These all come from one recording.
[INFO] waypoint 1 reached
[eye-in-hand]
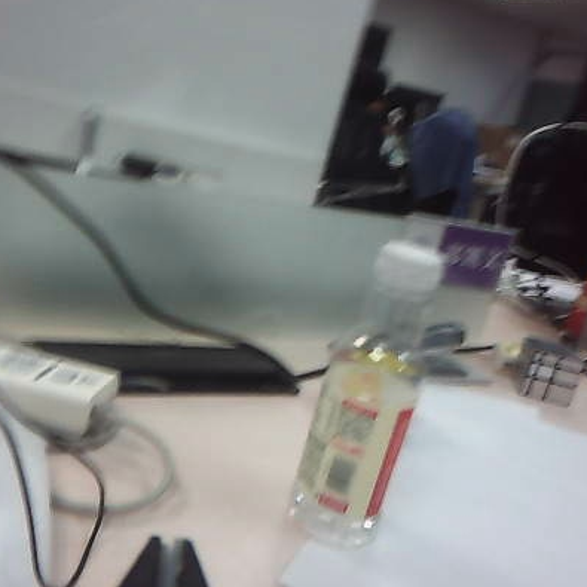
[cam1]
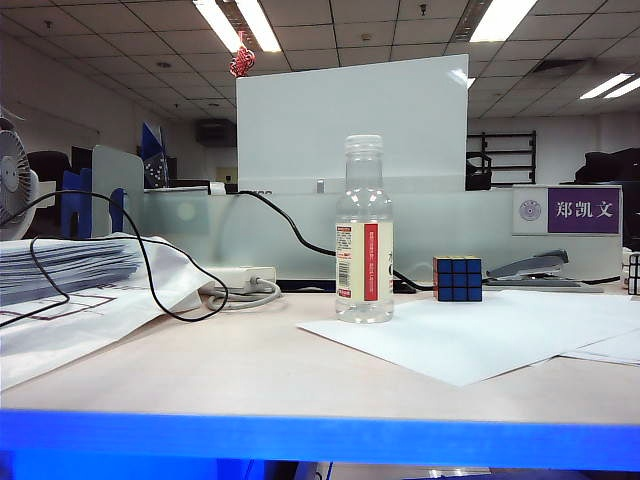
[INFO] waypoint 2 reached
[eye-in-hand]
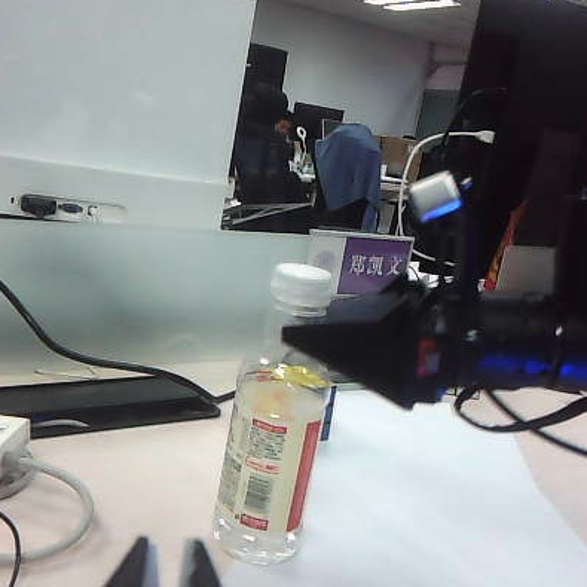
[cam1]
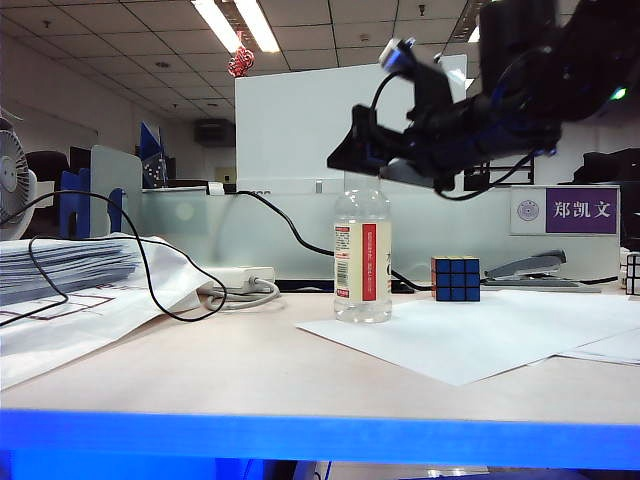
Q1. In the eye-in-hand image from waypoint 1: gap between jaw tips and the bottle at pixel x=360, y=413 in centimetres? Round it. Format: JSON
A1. {"estimate_cm": 34}

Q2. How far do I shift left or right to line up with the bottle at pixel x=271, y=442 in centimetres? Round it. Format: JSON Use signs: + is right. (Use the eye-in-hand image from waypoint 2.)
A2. {"right_cm": 3}

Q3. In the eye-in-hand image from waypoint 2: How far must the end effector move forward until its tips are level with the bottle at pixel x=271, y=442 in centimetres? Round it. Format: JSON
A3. {"estimate_cm": 26}

